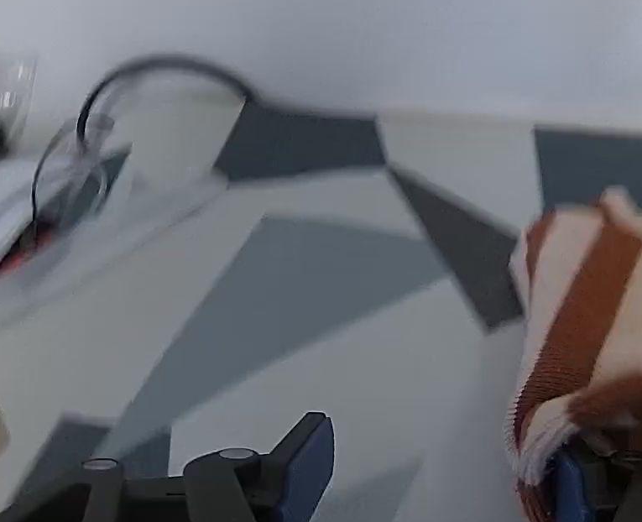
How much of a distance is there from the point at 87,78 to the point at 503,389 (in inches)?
14.84

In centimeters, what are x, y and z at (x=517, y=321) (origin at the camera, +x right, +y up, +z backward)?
(7.5, -2.3, -22.9)

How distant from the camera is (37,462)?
219 millimetres

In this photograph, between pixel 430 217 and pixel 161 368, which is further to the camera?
pixel 430 217

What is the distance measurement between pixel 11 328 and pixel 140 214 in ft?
0.33

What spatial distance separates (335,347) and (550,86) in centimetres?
22.1

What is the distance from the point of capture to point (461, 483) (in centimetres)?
17.9

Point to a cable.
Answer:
(162, 64)

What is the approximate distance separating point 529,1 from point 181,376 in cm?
27.4

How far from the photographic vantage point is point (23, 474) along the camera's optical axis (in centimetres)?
21.6

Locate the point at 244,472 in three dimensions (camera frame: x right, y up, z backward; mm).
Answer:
(-14, -36, -102)

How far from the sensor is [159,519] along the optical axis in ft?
0.32

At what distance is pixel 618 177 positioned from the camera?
0.30 meters

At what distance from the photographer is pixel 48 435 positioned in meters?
0.23

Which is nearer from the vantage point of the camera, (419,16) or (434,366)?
(434,366)

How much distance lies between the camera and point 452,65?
0.36 meters

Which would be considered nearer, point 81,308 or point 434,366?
point 434,366

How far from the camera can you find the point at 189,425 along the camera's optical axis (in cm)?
22.0
